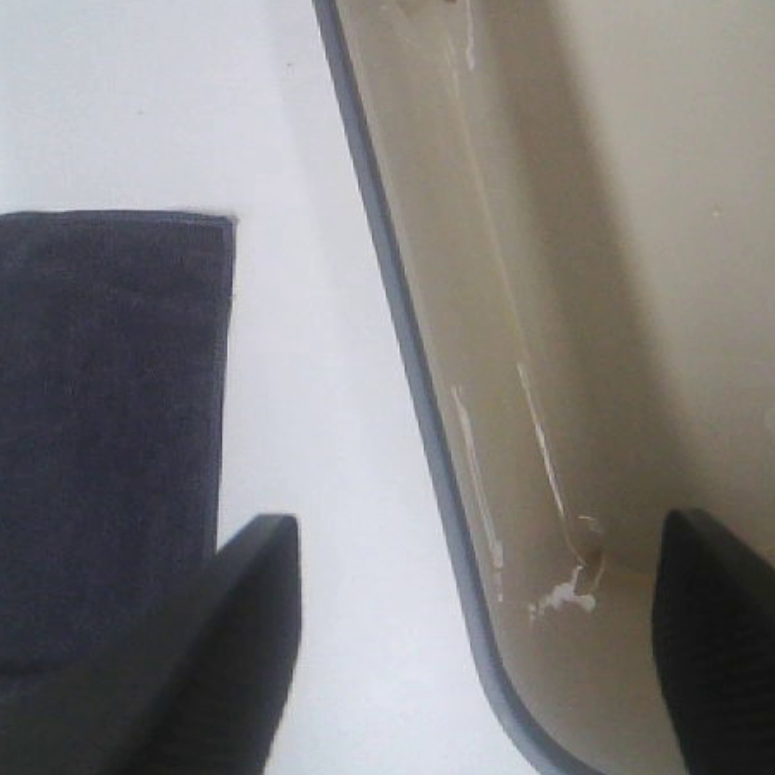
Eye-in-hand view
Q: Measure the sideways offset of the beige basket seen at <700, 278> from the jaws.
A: Right: 10.8 cm
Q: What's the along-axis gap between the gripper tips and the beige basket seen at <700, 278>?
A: Approx. 27.7 cm
